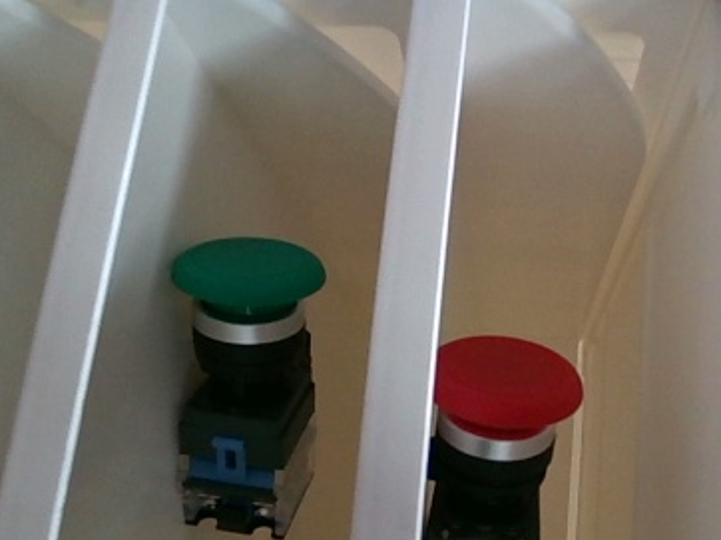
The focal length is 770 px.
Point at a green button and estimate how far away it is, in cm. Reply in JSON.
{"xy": [249, 279], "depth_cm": 19.1}
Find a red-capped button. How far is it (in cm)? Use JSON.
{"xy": [500, 385], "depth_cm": 17.5}
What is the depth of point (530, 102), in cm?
19.6
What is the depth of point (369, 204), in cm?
25.7
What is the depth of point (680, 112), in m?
0.195
